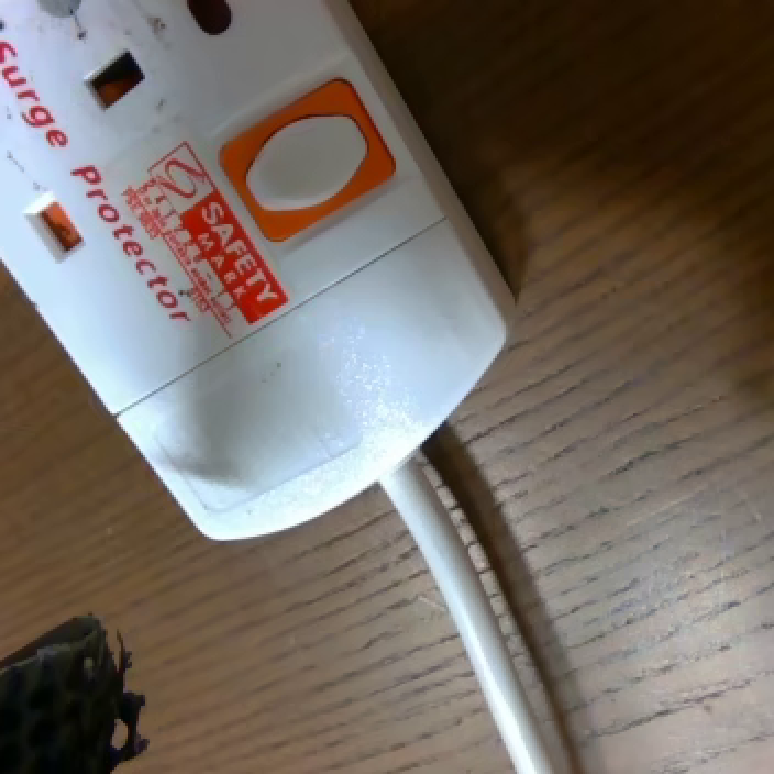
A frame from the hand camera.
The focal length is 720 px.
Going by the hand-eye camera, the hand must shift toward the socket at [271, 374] up.
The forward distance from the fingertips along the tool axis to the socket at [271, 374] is 2.9 cm.
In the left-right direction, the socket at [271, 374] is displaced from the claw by 2.7 cm left.
